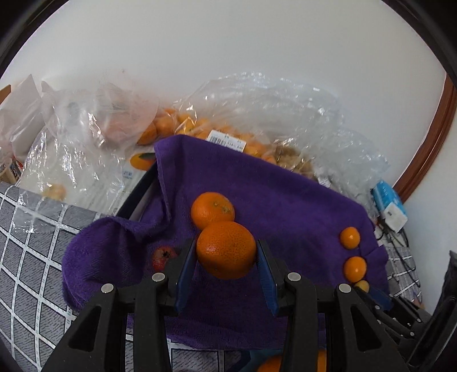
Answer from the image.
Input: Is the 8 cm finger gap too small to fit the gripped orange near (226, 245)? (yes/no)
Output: no
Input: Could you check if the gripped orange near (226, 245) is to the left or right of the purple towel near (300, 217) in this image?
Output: left
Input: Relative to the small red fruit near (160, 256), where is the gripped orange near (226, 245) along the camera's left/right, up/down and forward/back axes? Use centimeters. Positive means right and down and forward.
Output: (+4.8, -1.5, -1.8)
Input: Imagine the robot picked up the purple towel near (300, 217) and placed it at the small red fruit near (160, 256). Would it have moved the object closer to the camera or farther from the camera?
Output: closer
